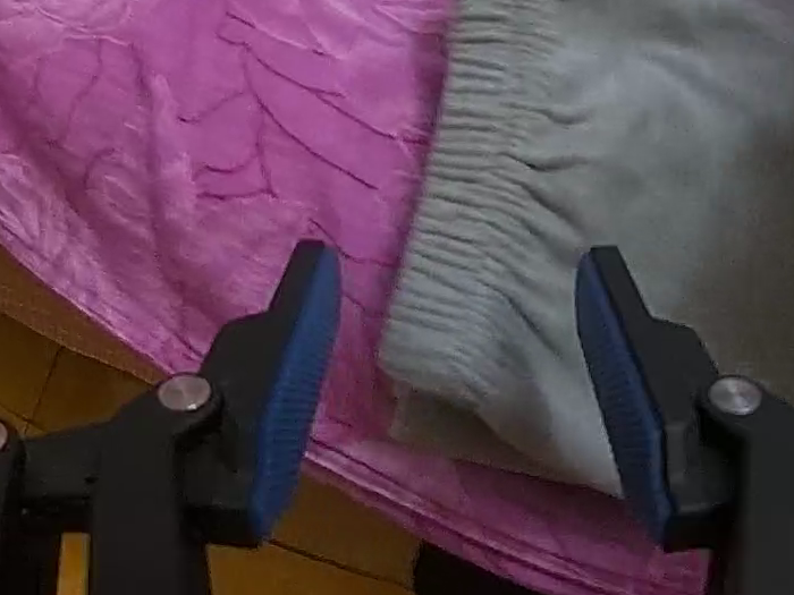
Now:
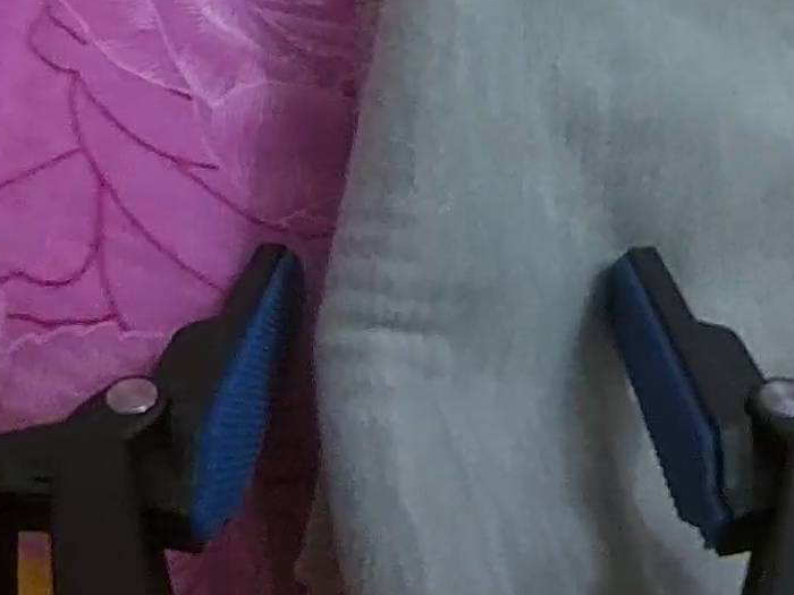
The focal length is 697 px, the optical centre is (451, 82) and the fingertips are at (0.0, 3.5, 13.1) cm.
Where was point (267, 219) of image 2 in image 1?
[378, 127]
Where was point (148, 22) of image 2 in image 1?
[293, 10]
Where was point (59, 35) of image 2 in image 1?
[234, 24]
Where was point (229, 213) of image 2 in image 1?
[350, 122]
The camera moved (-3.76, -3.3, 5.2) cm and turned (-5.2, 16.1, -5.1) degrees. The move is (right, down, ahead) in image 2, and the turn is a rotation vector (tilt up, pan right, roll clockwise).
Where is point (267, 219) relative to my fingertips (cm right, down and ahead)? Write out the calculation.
Same point in image 1: (378, 127)
Lens distortion: small
Without the rotation = (378, 127) rotated by (5.2, -16.1, 5.1) degrees = (167, 48)
Shift in y = 48 - 219 = -171 px
Pixels from centre = 48 - 82 = -34 px
Depth = (focal length · move down - pixels from centre · move ahead) / shift = (697 · (-3.3) - (-34) · 5.2) / (-171) = (-2300.1 - (-176.8)) / (-171) = -2123.3 / (-171) = 12.4 cm
Right of the camera = (x - centre x) · depth / focal length = (267 - 451) · 12.4 / 697 = -3.3 cm
Down from the camera = (y - centre y) · depth / focal length = (219 - 82) · 12.4 / 697 = 2.4 cm
Offset = (right, down, depth) - fingertips = (-3.3, 2.4, 12.4) - (0.0, 3.5, 13.1) = (-3.3, -1.1, -0.7) cm
If I closed now, would that point be between the fingertips? maybe
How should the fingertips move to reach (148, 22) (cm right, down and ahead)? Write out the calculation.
Same point in image 1: (293, 10)
Lens distortion: significant, but it mostly cancels in the depth
Without the rotation = (293, 10) rotated by (5.2, -16.1, 5.1) degrees = (74, -92)
Shift in y = -92 - 22 = -114 px
Pixels from centre = -92 - 82 = -174 px
Depth = (focal length · move down - pixels from centre · move ahead) / shift = (697 · (-3.3) - (-174) · 5.2) / (-114) = (-2300.1 - (-904.8)) / (-114) = -1395.3 / (-114) = 12.2 cm
Right of the camera ≈ -5.8 cm
Down from the camera ≈ -1.1 cm
Offset = (right, down, depth) - fingertips = (-5.8, -1.1, 12.2) - (0.0, 3.5, 13.1) = (-5.8, -4.6, -0.9) cm
If I closed now, would that point be between the fingertips? no
